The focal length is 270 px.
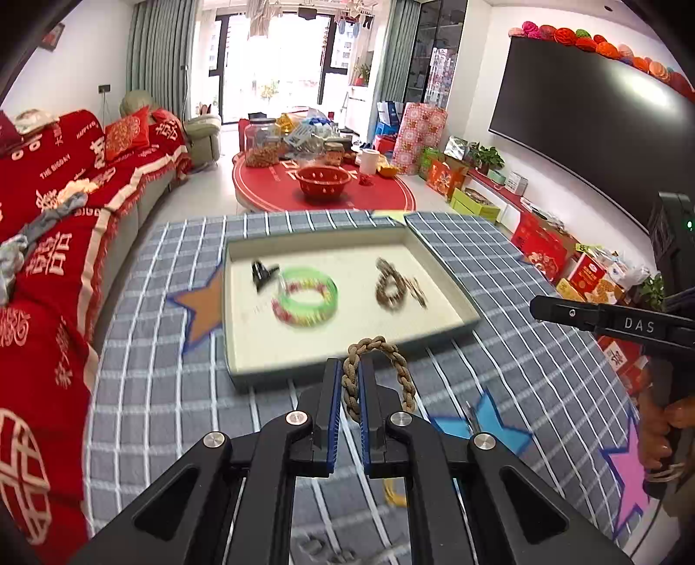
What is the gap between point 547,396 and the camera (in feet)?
0.852

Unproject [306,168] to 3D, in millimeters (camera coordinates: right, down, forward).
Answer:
(-147, -431, 817)

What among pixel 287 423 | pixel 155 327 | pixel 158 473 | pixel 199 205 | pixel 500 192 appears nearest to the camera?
pixel 287 423

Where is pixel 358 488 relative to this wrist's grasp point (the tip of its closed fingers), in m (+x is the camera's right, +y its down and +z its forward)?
(0.006, 0.123, 0.051)

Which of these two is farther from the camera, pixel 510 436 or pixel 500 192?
pixel 500 192

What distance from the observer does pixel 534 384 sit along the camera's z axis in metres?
0.272

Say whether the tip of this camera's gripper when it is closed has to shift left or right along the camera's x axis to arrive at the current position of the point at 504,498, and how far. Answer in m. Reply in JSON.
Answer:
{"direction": "right", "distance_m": 0.034}

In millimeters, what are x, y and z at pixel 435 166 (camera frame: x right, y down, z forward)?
(788, -1227, 2208)

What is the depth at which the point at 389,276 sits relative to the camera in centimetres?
37.3

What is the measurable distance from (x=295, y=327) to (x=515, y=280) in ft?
1.303

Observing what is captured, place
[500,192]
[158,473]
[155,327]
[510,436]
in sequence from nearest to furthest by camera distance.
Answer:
[158,473]
[510,436]
[155,327]
[500,192]

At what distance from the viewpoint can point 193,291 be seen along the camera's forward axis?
0.309m

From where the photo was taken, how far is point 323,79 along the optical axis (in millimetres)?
3407

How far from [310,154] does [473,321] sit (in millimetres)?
1092

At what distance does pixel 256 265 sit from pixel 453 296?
10.42 inches

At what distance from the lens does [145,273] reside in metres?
0.318

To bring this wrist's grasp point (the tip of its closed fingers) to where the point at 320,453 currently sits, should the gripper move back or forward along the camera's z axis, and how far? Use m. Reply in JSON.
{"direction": "back", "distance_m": 0.066}

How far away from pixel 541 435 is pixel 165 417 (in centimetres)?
40.1

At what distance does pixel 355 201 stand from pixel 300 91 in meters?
4.120

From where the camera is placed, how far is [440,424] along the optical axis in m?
0.231

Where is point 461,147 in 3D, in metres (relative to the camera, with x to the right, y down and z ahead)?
(1.116, -1.508, 2.220)

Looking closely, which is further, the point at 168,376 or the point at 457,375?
the point at 457,375

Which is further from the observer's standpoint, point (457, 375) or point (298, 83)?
point (298, 83)

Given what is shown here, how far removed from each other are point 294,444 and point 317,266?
0.316 metres

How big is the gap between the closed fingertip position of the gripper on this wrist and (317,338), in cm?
15.8

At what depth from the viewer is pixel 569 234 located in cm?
142.2

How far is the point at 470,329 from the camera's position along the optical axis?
1.011 feet
